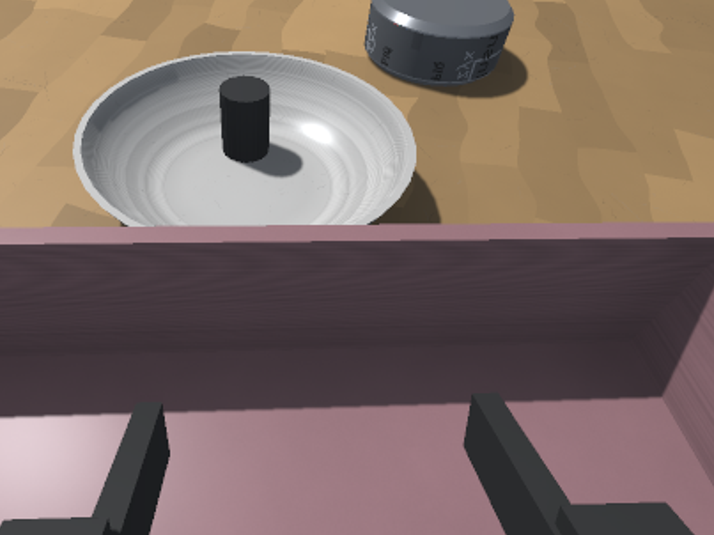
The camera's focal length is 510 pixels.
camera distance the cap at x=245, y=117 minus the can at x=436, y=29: -73 millimetres.
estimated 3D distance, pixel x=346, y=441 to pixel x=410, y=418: 23 millimetres.
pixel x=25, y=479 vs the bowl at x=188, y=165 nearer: Pixel x=25, y=479.
